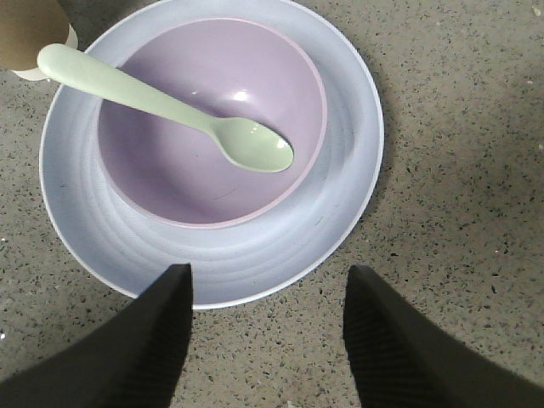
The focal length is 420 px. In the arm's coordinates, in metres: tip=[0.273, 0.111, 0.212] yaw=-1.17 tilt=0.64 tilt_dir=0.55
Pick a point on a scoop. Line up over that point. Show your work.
Scoop: pixel (252, 146)
Going straight down, the gripper lands at: (293, 300)
Offset right in the image ≈ -0.027 m
Offset up in the image ≈ 0.096 m
Image right, in the arm's axes = (cos(yaw), sin(yaw)) = (cos(-1.17), sin(-1.17)) = (0.390, -0.921)
Image up, in the arm's axes = (-sin(yaw), cos(yaw)) = (0.921, 0.390)
Move = offset right × image right + offset up × image up = -0.027 × (0.390, -0.921) + 0.096 × (0.921, 0.390) = (0.078, 0.062) m
Goal = tip + move = (0.273, 0.111) + (0.078, 0.062) = (0.351, 0.173) m
Length of the move = √(0.078² + 0.062²) = 0.100 m
Lined up before the move (within 0.02 m)? 0.100 ≥ 0.02, so no
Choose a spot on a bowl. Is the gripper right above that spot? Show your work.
Bowl: pixel (231, 67)
Going straight down, the gripper lands at: (293, 300)
Offset right in the image ≈ -0.041 m
Offset up in the image ≈ 0.153 m
Image right, in the arm's axes = (cos(yaw), sin(yaw)) = (cos(-1.17), sin(-1.17)) = (0.390, -0.921)
Image up, in the arm's axes = (-sin(yaw), cos(yaw)) = (0.921, 0.390)
Move = offset right × image right + offset up × image up = -0.041 × (0.390, -0.921) + 0.153 × (0.921, 0.390) = (0.125, 0.097) m
Goal = tip + move = (0.273, 0.111) + (0.125, 0.097) = (0.398, 0.208) m
Length of the move = √(0.125² + 0.097²) = 0.158 m
Lined up (within 0.02 m)? 0.158 ≥ 0.02, so no
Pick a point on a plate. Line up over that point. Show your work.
Plate: pixel (242, 263)
Going straight down, the gripper lands at: (293, 300)
Offset right in the image ≈ -0.029 m
Offset up in the image ≈ 0.021 m
Image right, in the arm's axes = (cos(yaw), sin(yaw)) = (cos(-1.17), sin(-1.17)) = (0.390, -0.921)
Image up, in the arm's axes = (-sin(yaw), cos(yaw)) = (0.921, 0.390)
Move = offset right × image right + offset up × image up = -0.029 × (0.390, -0.921) + 0.021 × (0.921, 0.390) = (0.008, 0.035) m
Goal = tip + move = (0.273, 0.111) + (0.008, 0.035) = (0.281, 0.146) m
Length of the move = √(0.008² + 0.035²) = 0.036 m
Lined up before the move (within 0.02 m)? 0.036 ≥ 0.02, so no
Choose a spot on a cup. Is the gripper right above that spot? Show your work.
Cup: pixel (32, 25)
Going straight down, the gripper lands at: (293, 300)
Offset right in the image ≈ -0.177 m
Offset up in the image ≈ 0.180 m
Image right, in the arm's axes = (cos(yaw), sin(yaw)) = (cos(-1.17), sin(-1.17)) = (0.390, -0.921)
Image up, in the arm's axes = (-sin(yaw), cos(yaw)) = (0.921, 0.390)
Move = offset right × image right + offset up × image up = -0.177 × (0.390, -0.921) + 0.180 × (0.921, 0.390) = (0.097, 0.233) m
Goal = tip + move = (0.273, 0.111) + (0.097, 0.233) = (0.370, 0.344) m
Length of the move = √(0.097² + 0.233²) = 0.252 m
Lined up (within 0.02 m)? 0.252 ≥ 0.02, so no
